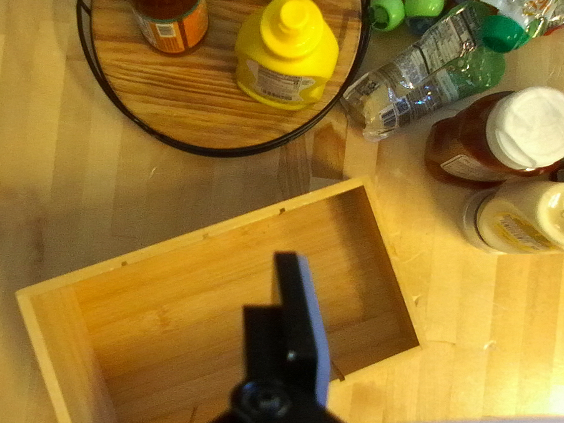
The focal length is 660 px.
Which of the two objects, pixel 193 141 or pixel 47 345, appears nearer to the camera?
pixel 47 345

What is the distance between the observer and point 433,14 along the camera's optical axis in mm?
556

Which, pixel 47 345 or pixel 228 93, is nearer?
pixel 47 345

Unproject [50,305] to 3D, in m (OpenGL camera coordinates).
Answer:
(-0.171, -0.069, -0.469)

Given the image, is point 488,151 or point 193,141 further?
point 193,141

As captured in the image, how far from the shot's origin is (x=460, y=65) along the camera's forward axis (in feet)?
1.86

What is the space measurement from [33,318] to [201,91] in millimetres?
233

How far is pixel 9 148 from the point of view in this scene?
56.2 centimetres

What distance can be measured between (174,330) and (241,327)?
0.188 feet

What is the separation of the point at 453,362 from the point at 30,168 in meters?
0.41

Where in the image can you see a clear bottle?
(418, 82)

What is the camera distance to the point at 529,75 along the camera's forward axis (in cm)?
59.4

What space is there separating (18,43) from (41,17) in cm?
3.1

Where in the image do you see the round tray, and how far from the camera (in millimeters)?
(212, 112), 551 millimeters

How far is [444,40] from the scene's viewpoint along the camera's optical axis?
1.838 feet

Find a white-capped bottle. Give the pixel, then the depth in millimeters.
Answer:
(533, 127), 439 millimeters

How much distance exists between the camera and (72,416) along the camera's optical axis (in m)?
0.44

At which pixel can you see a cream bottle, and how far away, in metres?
(533,219), 0.456 metres

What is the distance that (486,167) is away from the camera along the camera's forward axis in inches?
18.98

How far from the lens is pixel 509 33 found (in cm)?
53.3

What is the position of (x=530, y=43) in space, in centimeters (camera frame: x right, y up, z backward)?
(21.4, 14.6, -59.5)
